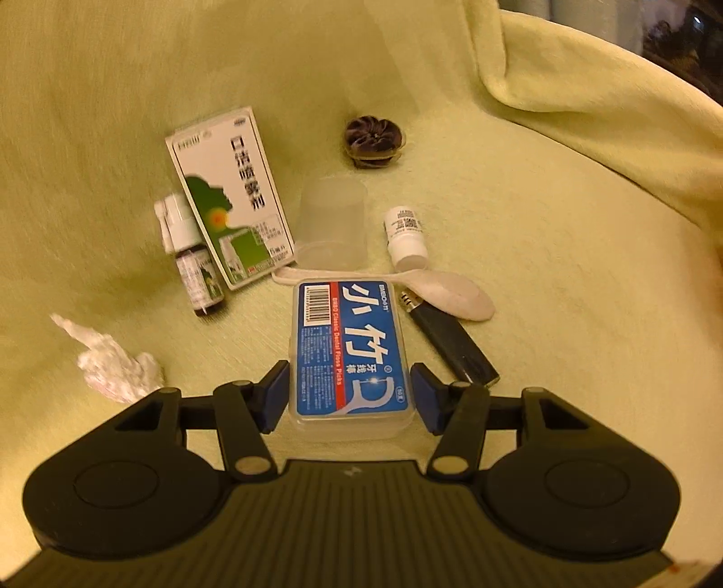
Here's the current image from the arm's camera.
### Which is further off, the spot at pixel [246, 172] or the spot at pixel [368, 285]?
spot at pixel [246, 172]

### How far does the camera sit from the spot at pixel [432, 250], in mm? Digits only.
224

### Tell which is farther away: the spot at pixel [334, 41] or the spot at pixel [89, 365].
spot at pixel [334, 41]

